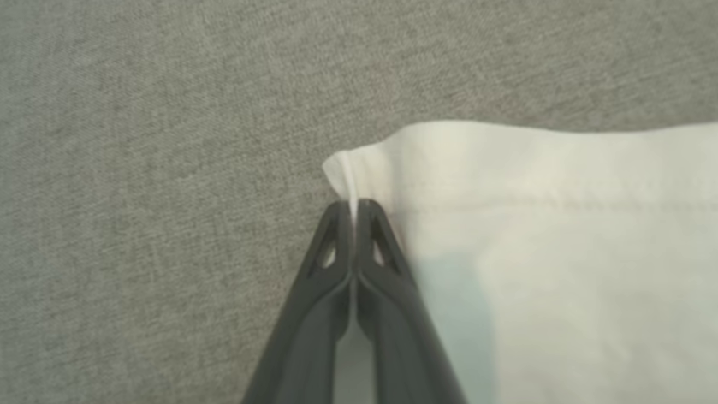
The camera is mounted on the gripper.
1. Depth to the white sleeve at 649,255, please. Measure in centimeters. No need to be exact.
9 centimeters
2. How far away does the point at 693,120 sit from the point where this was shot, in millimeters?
98 millimeters
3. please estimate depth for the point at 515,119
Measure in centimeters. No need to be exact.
10 centimeters
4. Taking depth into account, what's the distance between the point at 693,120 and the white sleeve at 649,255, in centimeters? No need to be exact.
4 centimeters
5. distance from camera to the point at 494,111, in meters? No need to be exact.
0.10 meters
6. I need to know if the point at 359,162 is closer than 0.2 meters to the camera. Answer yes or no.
yes
